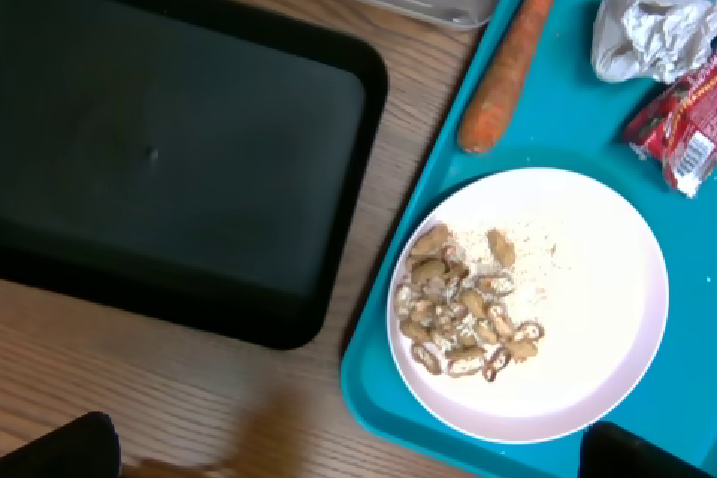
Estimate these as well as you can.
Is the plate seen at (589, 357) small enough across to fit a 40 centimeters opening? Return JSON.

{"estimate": true}

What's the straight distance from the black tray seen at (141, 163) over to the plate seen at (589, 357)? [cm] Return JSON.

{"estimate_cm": 32.9}

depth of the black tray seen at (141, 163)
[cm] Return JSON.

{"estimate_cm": 30.8}

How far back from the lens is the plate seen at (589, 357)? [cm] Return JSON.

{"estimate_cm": 33.9}

